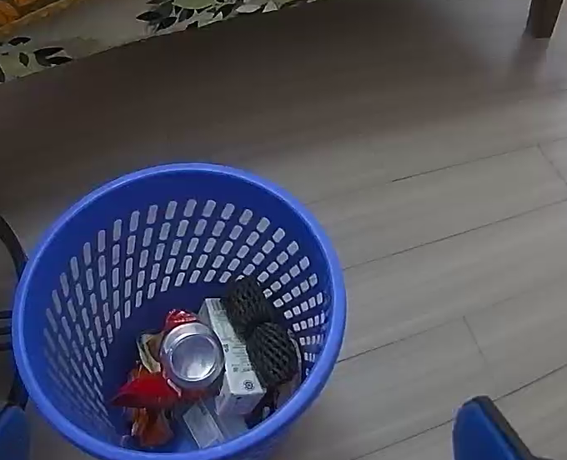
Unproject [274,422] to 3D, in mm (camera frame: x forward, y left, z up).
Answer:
(311, 4, -122)

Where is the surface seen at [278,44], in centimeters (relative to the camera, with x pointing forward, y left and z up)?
(95.3, 0.4, 36.1)

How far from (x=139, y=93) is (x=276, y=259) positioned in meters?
0.544

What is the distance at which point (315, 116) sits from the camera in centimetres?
83.8

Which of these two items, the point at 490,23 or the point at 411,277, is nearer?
the point at 411,277

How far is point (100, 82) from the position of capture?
0.898 meters

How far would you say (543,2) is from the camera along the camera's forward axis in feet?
3.124

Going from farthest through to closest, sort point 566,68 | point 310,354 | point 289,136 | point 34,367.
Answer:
point 566,68, point 289,136, point 310,354, point 34,367

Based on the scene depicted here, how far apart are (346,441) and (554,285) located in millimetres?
374

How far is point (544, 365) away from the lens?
59.2 centimetres

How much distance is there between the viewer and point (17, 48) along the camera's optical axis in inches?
25.53

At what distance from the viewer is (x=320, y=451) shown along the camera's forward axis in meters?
0.539

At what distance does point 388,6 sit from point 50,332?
0.980 meters

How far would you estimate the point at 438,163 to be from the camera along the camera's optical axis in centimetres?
78.2

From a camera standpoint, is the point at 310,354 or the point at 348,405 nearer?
the point at 310,354

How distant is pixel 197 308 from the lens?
59.0 cm

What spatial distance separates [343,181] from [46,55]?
1.594 ft

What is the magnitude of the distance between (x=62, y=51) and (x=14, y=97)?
0.279 meters

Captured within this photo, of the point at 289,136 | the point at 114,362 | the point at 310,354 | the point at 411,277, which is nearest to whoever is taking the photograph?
the point at 310,354

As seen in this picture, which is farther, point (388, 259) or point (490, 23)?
point (490, 23)

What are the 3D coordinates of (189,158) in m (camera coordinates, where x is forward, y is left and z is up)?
(0.784, 0.144, 0.112)

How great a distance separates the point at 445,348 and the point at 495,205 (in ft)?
0.839

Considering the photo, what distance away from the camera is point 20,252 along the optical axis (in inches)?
26.17
